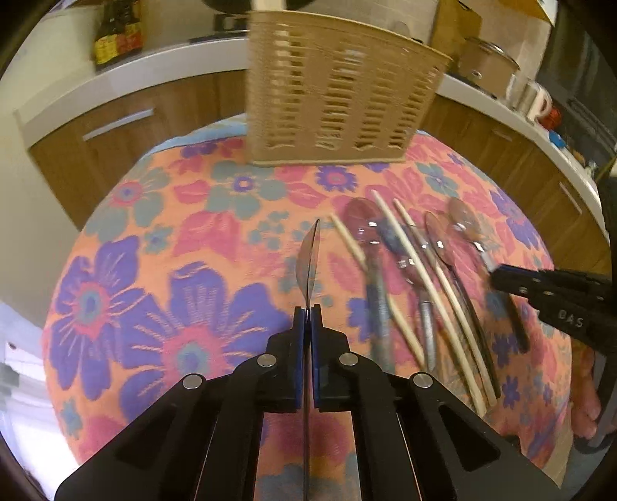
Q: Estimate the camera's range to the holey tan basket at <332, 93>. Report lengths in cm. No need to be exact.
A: 16 centimetres
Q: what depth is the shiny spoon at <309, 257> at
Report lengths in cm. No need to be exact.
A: 16 centimetres
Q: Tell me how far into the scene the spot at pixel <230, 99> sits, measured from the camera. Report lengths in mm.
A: 299 millimetres
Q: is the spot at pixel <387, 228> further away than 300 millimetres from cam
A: no
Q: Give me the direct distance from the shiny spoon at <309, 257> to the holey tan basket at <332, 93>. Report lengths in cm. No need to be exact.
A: 14 centimetres
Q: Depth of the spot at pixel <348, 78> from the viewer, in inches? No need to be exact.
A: 6 inches
